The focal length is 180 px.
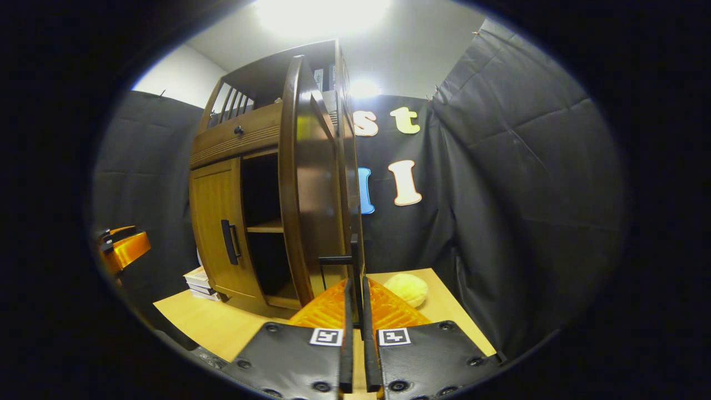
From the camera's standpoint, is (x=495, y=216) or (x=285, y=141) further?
(x=495, y=216)

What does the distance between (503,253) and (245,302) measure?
113.5 cm

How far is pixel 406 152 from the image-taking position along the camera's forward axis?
1.129 m

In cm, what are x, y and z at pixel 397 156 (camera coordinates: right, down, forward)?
(27.5, -35.8, 113.1)

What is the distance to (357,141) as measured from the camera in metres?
1.146

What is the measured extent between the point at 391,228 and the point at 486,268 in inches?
25.53

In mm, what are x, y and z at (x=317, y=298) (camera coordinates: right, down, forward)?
(-26, 70, 100)

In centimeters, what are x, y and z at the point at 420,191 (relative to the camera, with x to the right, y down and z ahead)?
(41.4, -9.1, 111.1)

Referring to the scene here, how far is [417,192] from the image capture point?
111.3cm

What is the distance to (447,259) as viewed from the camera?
98.2 cm

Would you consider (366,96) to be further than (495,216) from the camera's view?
Yes

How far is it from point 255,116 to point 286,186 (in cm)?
46.2

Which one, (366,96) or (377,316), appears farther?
(366,96)

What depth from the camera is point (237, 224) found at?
0.416 meters

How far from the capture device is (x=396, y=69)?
1.221 m

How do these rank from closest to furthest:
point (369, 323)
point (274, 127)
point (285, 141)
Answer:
point (369, 323)
point (285, 141)
point (274, 127)

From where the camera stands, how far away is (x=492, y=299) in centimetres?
56.5

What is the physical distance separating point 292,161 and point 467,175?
964 millimetres

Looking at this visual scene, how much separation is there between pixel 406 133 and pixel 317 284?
1.262 metres

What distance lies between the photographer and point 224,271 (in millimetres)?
441

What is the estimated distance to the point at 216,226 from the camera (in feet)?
1.392

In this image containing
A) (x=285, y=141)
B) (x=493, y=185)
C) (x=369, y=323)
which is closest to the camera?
(x=369, y=323)

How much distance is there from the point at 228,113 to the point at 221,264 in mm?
752
